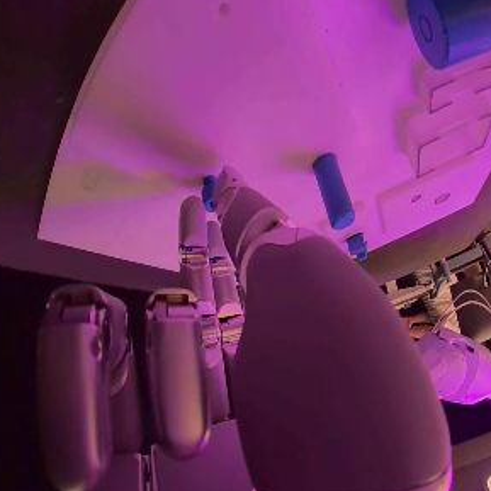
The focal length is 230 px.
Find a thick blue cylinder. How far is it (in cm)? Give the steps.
Pixel: (332, 184)
Opposite edges: (321, 155), (345, 226)
Apparent size = sqrt((345 - 321)^2 + (226 - 155)^2) = 75 px
True size: about 4.2 cm
Depth = focal length * true size / apparent size = 230 * 4.2 / 75 = 12.9 cm
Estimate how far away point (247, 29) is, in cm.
7.4
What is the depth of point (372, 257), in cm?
40.9
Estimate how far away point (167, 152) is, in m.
0.118
